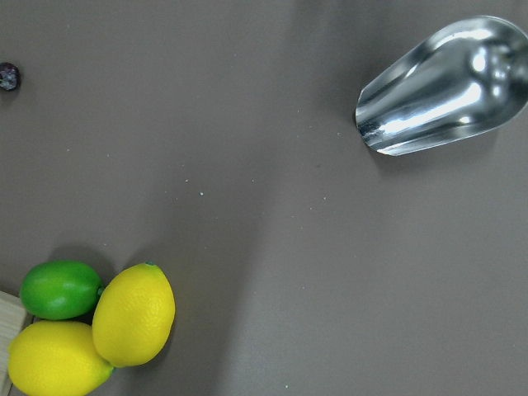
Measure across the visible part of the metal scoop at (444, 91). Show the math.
True size ≈ 9.5 cm
Endpoints: (429, 37), (459, 140)
Size in pixels = sqrt((459 - 429)^2 + (140 - 37)^2) = 107 px
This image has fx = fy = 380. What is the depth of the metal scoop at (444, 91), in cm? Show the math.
Depth = focal length * true size / size in pixels = 380 * 9.5 / 107 = 33.7 cm
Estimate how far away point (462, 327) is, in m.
0.35
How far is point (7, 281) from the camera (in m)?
0.38
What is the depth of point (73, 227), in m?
0.38
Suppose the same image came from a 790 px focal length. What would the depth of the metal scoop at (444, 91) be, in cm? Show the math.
Depth = focal length * true size / size in pixels = 790 * 9.5 / 107 = 70.1 cm
